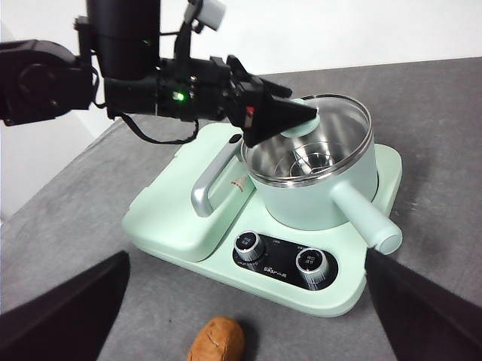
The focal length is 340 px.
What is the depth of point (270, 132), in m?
0.369
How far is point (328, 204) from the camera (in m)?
0.375
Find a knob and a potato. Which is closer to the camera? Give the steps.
Knob: pixel (248, 244), depth ≈ 40.9 cm
Potato: pixel (220, 341), depth ≈ 36.6 cm
Compare the depths: 36.6 < 40.9
Closer to the camera: potato
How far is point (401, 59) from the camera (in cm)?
70.0
